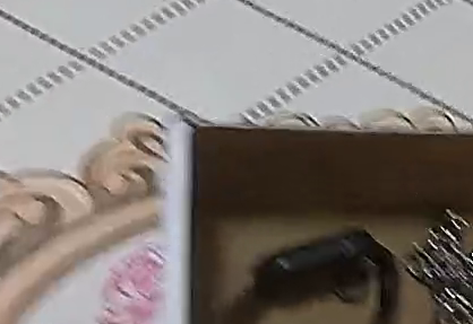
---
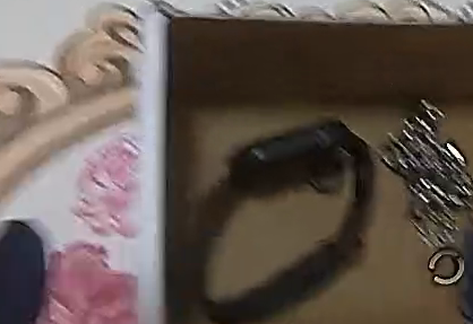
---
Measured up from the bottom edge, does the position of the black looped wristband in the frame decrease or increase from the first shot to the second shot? increase
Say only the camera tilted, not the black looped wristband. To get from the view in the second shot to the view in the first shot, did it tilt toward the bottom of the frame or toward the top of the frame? toward the top of the frame
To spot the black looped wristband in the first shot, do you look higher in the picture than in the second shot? no
